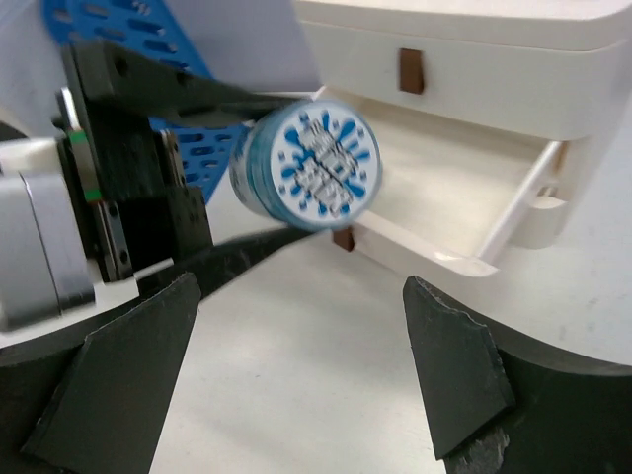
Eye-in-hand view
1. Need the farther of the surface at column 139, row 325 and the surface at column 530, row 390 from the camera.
surface at column 139, row 325
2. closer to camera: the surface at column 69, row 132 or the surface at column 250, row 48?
surface at column 69, row 132
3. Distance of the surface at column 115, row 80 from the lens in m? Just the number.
0.145
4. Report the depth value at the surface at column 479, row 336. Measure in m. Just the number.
0.088
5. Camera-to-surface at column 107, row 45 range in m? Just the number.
0.143
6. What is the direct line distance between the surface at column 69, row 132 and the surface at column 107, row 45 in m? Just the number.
0.036
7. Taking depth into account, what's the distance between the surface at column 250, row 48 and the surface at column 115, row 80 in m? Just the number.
0.557
